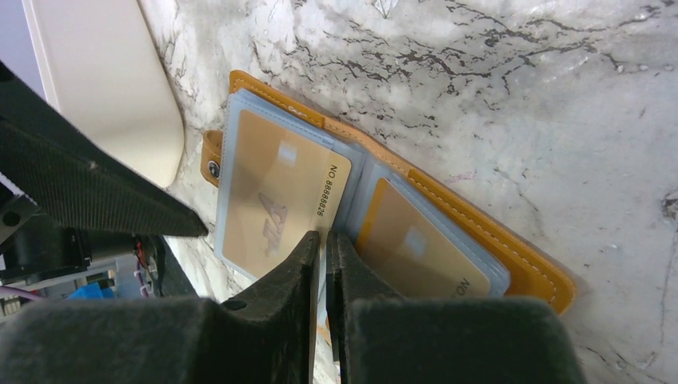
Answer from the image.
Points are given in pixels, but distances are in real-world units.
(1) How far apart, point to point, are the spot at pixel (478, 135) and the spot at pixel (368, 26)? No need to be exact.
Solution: I'd say 6 centimeters.
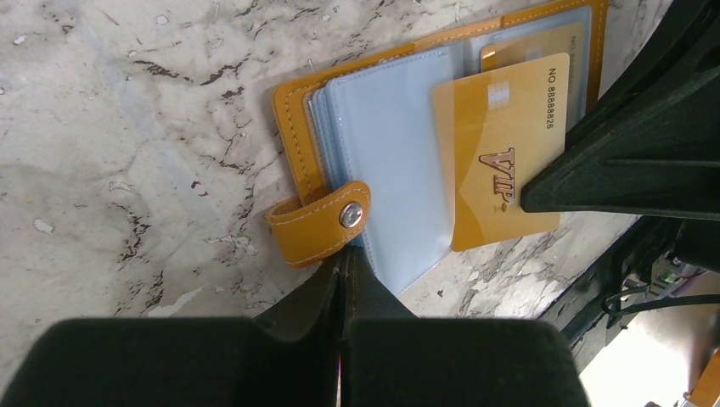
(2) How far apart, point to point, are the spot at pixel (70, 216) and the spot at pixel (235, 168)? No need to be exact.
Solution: I'd say 5 centimeters.
